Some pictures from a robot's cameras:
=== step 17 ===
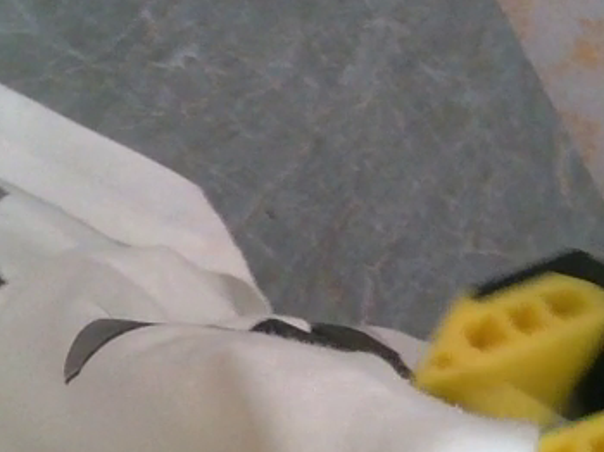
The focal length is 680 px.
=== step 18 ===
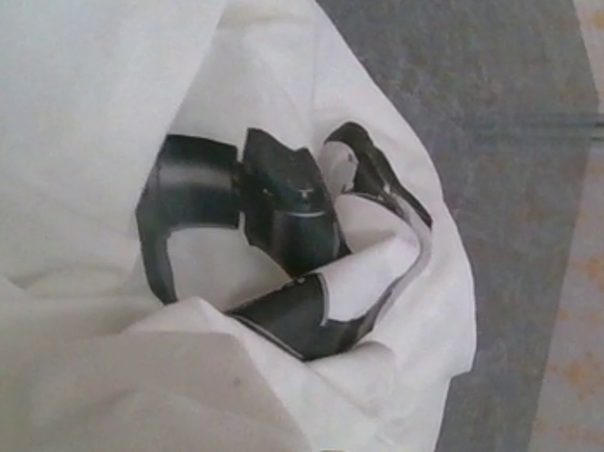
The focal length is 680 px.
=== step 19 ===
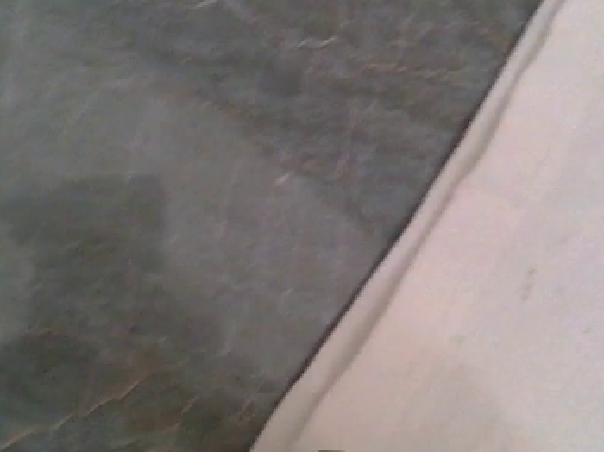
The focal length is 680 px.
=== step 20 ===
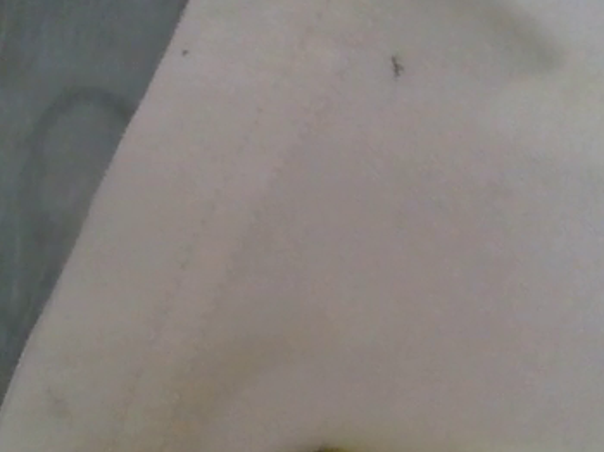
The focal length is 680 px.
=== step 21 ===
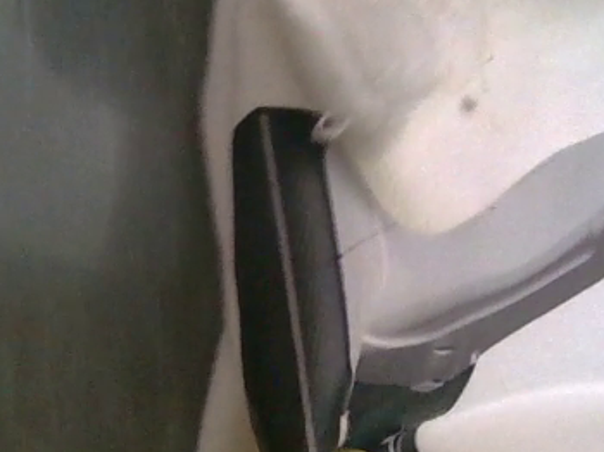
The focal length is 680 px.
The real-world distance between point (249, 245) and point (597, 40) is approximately 61 mm.
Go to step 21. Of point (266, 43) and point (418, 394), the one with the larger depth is point (418, 394).
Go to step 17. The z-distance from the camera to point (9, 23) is 334 mm.
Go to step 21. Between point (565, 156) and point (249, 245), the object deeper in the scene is point (565, 156).
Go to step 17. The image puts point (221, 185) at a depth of 381 mm.
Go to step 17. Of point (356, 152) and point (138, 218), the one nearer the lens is point (138, 218).
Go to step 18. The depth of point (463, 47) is 505 mm.
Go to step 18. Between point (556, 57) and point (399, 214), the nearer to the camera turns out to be point (399, 214).
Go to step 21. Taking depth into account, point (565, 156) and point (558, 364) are 37 mm apart.
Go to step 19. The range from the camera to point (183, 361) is 149 mm.
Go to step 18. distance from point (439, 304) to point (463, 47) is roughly 202 mm
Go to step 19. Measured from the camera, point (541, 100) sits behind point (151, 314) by 28 mm.
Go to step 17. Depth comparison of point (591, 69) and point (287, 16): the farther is point (591, 69).
